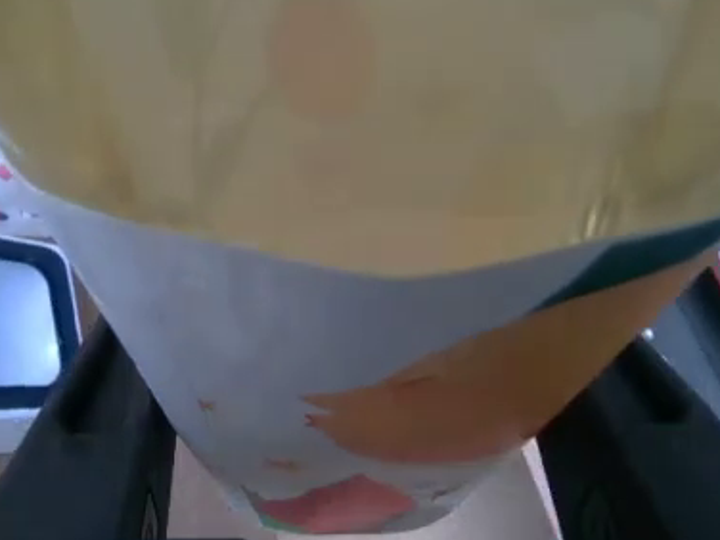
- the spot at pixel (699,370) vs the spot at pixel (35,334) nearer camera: the spot at pixel (35,334)
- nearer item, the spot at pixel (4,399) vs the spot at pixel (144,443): the spot at pixel (144,443)
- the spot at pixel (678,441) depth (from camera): 85 millimeters
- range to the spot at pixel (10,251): 283 millimeters
